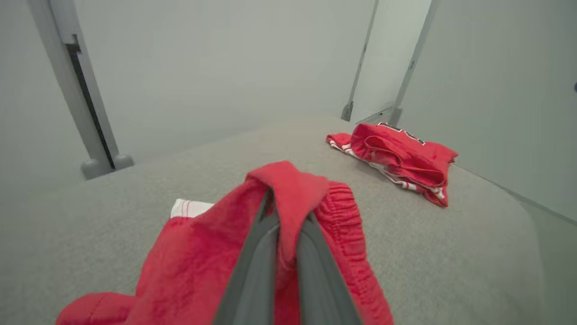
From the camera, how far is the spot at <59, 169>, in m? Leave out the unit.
0.471
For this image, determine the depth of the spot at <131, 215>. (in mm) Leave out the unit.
245
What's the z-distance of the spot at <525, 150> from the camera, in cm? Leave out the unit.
73.9
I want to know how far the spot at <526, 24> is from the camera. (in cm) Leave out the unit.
64.6
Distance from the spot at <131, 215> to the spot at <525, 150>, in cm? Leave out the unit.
113.7
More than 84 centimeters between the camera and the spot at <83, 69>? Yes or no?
no
